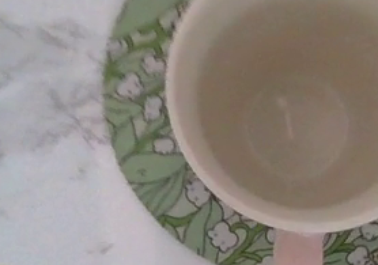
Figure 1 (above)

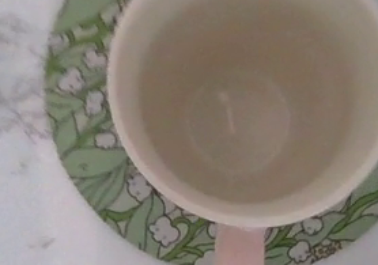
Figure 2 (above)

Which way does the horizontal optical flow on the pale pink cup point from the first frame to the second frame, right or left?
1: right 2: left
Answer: 2: left
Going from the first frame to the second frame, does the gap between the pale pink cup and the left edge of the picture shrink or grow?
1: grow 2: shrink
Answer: 2: shrink
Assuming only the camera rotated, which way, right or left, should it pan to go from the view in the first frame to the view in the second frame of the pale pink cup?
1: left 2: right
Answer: 2: right
